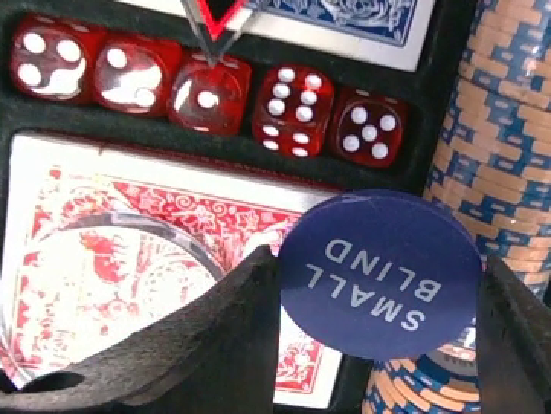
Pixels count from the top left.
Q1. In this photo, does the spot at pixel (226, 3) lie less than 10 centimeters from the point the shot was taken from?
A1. No

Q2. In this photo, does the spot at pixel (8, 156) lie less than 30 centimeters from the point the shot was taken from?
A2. Yes

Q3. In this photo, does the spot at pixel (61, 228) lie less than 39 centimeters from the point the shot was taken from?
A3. Yes

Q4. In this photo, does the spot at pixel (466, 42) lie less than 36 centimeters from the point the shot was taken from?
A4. Yes

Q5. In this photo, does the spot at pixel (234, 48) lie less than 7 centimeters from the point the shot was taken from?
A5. No

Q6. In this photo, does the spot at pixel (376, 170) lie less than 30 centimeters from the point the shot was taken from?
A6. Yes

